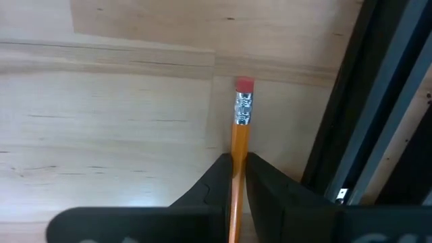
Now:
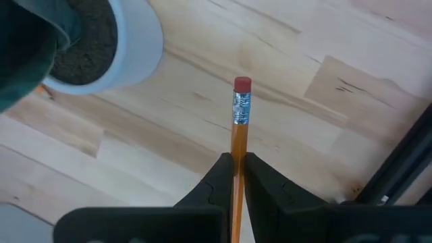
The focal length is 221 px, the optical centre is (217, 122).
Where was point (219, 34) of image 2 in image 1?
out of view
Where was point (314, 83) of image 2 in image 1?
out of view
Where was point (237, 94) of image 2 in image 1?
moved
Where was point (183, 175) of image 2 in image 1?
out of view
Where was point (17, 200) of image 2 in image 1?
out of view
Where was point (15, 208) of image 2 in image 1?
out of view
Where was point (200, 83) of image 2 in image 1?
out of view
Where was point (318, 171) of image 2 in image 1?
hidden
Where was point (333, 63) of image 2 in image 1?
out of view
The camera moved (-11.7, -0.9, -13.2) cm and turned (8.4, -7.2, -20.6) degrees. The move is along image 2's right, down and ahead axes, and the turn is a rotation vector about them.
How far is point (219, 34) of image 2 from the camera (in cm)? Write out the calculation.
Same point in image 1: out of view, so can't triangulate
Estimated depth ~ 21.8 cm
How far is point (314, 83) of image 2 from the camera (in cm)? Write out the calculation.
Same point in image 1: out of view, so can't triangulate
Estimated depth ~ 21.9 cm
